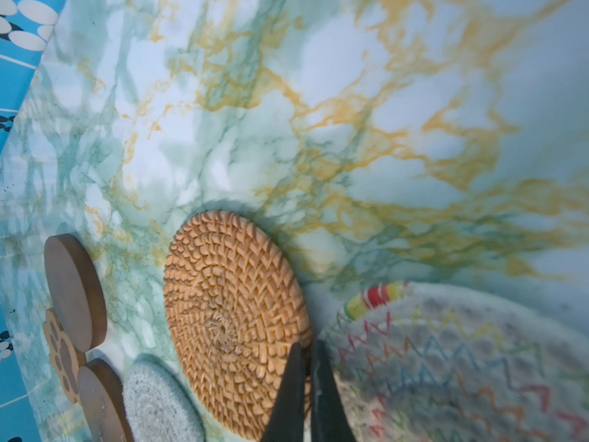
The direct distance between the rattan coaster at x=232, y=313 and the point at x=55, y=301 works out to 27 cm.
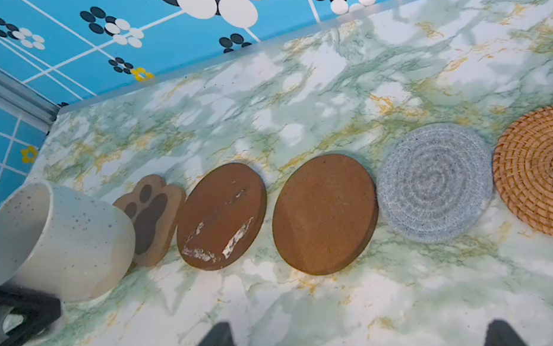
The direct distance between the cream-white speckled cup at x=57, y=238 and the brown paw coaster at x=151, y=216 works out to 15 cm.
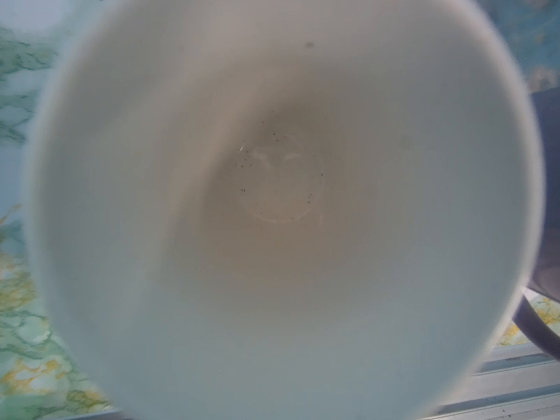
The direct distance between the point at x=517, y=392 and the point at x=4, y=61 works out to 40 cm.
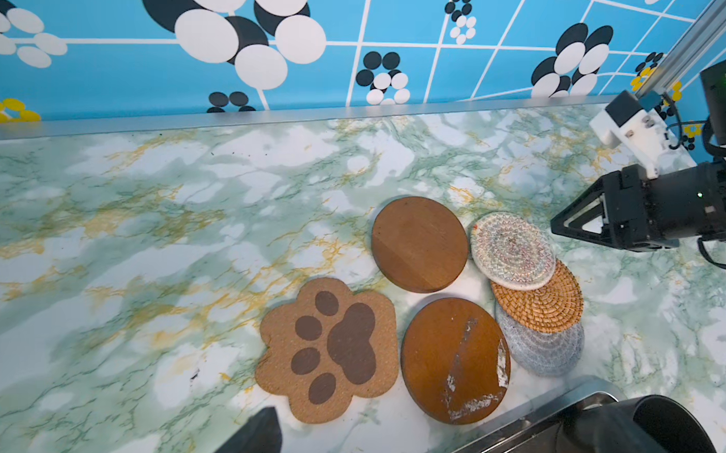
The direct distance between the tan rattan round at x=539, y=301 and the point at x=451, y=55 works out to 34 cm.
